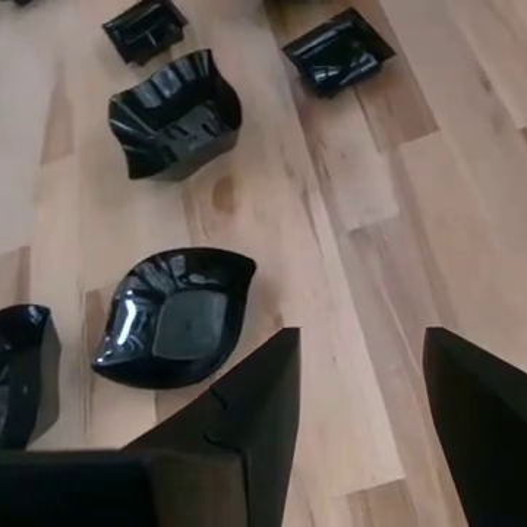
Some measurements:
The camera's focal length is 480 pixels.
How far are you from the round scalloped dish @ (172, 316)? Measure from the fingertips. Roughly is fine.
Roughly 20cm.
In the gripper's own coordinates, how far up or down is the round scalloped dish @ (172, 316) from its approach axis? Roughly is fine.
7cm down.
